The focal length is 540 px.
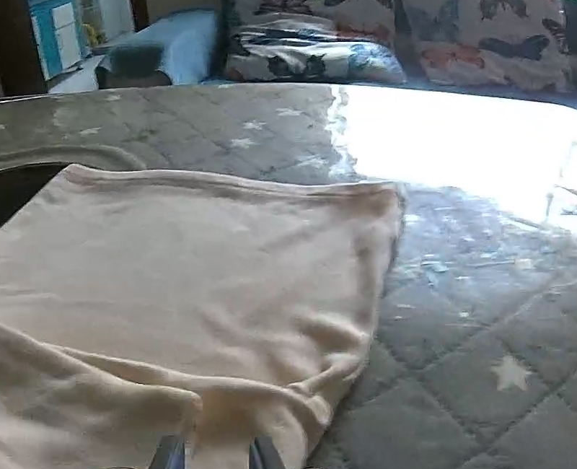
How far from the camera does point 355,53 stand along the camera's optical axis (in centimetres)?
171.3

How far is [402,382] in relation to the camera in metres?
0.243

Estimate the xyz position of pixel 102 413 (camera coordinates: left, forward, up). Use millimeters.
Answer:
(65, 172, -62)

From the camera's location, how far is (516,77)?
68.75 inches

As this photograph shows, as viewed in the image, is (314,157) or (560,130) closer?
(314,157)

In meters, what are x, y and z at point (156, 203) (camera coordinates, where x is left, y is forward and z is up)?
(0.097, 0.388, 0.024)

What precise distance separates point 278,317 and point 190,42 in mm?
1532

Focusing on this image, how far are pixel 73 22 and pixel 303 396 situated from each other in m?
3.834

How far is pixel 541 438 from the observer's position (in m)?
0.212

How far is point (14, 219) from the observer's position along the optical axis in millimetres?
379

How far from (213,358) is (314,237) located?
12.3 centimetres

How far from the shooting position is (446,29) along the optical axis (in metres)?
1.790

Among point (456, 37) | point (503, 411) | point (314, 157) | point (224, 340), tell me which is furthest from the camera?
point (456, 37)

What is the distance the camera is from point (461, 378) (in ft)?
0.800

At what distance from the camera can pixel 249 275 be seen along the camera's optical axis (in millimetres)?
311

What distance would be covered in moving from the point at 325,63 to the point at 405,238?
1.455 metres

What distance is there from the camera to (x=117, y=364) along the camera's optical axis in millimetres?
228

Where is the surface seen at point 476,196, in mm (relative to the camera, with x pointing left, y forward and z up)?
(-145, 395, 32)

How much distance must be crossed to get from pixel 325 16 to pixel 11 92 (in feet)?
5.610

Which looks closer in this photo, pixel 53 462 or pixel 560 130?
pixel 53 462

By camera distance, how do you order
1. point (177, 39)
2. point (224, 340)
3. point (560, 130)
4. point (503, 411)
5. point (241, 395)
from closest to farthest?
point (241, 395) → point (503, 411) → point (224, 340) → point (560, 130) → point (177, 39)

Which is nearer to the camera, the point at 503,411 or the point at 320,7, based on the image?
the point at 503,411

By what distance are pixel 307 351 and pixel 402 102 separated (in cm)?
39.8
